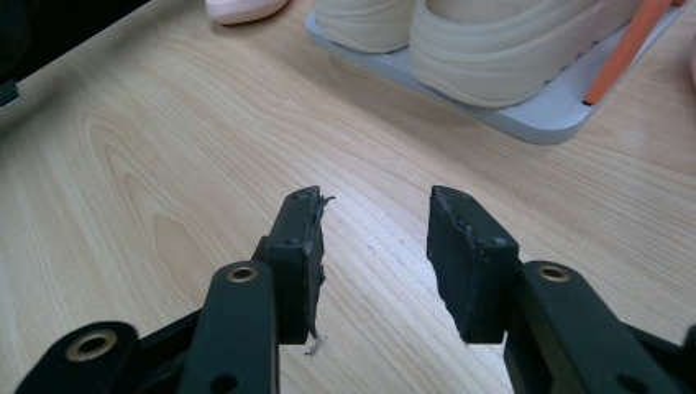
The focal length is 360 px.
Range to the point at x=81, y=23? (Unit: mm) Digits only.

449

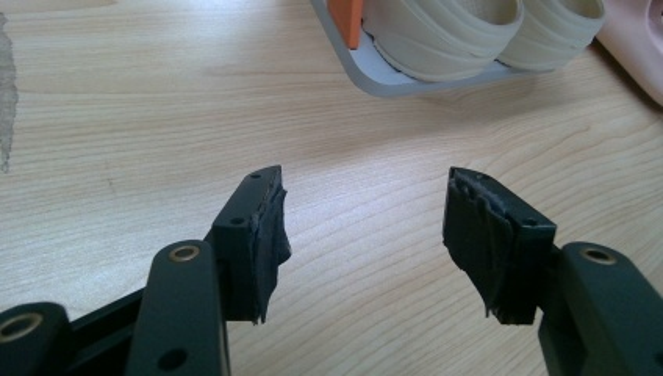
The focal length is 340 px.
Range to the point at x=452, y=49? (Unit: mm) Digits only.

201

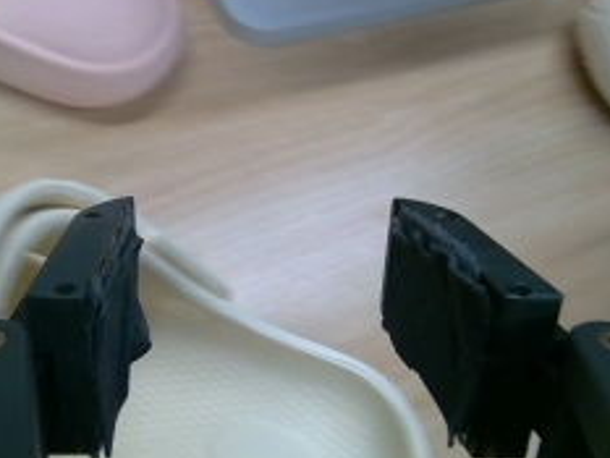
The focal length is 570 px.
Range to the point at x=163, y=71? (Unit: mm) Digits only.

262

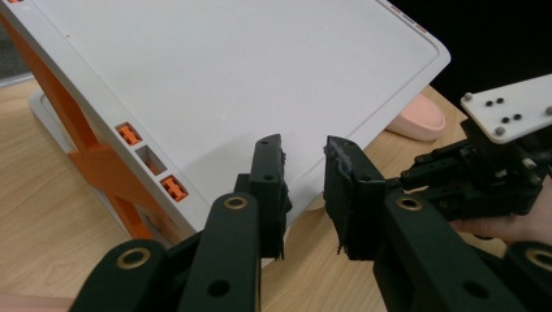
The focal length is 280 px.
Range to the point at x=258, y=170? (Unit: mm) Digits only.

80

